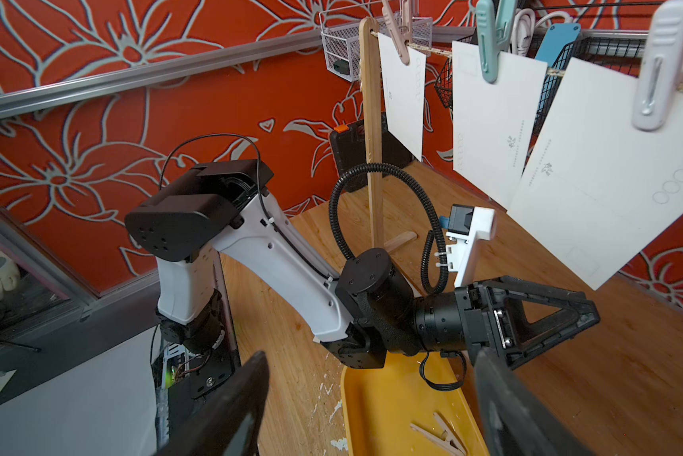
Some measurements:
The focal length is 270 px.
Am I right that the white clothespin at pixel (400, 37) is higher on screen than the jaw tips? Yes.
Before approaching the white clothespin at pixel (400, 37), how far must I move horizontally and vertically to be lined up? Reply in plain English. About 1.1 inches right and 4.6 inches up.
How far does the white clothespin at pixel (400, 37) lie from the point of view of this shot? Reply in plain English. Roughly 11.9 inches.
